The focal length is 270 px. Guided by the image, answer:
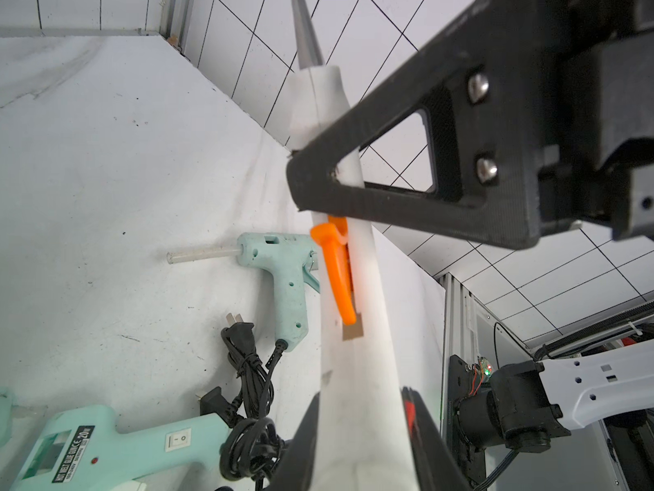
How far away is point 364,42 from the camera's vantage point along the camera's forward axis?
1.458 ft

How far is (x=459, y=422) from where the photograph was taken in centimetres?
38.4

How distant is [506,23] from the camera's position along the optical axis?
0.174ft

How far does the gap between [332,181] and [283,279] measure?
25.7 centimetres

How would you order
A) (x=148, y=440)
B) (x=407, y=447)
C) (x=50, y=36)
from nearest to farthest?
(x=407, y=447)
(x=148, y=440)
(x=50, y=36)

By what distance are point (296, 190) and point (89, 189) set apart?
31.3cm

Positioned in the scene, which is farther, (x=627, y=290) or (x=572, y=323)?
(x=572, y=323)

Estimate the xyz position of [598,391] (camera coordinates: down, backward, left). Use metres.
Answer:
(0.147, -0.261, -0.291)

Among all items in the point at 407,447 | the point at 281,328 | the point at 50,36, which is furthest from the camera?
the point at 50,36

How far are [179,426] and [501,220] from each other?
0.275 meters

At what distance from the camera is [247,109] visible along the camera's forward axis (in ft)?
1.882

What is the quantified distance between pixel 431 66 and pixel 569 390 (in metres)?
0.382

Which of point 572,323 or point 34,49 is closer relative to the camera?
point 34,49

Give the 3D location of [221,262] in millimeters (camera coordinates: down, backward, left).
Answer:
(18, -340, 121)

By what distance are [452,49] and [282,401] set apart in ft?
1.023

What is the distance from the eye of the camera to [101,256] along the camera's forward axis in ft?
0.914

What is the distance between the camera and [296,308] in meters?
0.314

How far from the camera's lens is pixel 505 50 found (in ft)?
0.178

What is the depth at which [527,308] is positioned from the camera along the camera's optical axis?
578 millimetres

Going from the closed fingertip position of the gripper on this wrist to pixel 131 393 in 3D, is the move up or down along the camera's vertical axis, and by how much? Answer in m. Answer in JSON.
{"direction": "down", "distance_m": 0.059}

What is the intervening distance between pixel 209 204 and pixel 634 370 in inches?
20.06

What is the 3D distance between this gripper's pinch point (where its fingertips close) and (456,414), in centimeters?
39.8

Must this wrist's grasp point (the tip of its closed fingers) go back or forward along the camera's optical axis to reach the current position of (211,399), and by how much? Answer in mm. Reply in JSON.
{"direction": "forward", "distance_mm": 160}

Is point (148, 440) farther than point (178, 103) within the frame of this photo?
No

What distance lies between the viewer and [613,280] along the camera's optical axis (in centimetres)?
47.7

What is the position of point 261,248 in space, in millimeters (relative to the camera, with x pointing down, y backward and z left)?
(4, -339, 75)

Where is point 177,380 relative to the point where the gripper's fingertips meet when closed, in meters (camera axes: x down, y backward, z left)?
(0.060, -0.163, 0.141)
